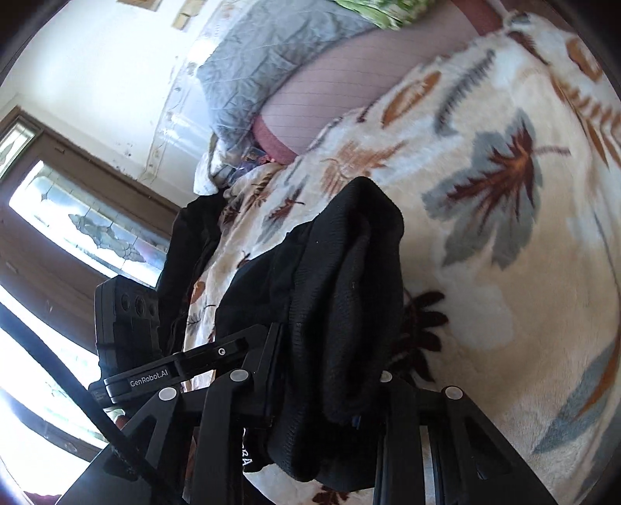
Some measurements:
### Could you estimate how far pixel <434, 215> is from the camera? Tell me briefly.
It's roughly 18.0 centimeters from the lens.

### How far away from the viewer does pixel <432, 345> sit? Tell me briefly.
About 13.3 centimeters.

### What depth would a depth sensor at the camera report for pixel <137, 269>? Tell me briefly.
105.1 centimeters, roughly.

### Who's closer to the camera, pixel <208, 297> or pixel <437, 310>? Tell me briefly.
Pixel <437, 310> is the nearer one.

### Depth of pixel <146, 150> from the viewer? Tell me briefly.
It's 100.7 centimeters away.

### Judge whether pixel <117, 333> lies more than 30 centimeters away from the camera.
no

### I need the actual distance from pixel <137, 269> to pixel <434, 215>, not the on-screen one. Tell me briefly.
Roughly 134.4 centimeters.

